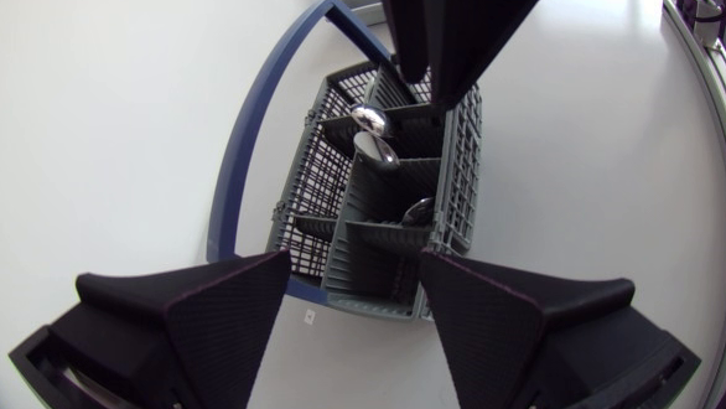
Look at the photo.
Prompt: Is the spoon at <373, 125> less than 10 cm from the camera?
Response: no

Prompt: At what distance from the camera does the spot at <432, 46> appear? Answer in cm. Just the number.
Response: 9

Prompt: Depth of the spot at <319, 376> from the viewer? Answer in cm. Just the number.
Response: 29

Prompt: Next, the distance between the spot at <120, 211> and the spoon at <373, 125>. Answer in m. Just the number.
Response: 0.54

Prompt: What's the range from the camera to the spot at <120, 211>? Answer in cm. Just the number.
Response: 41

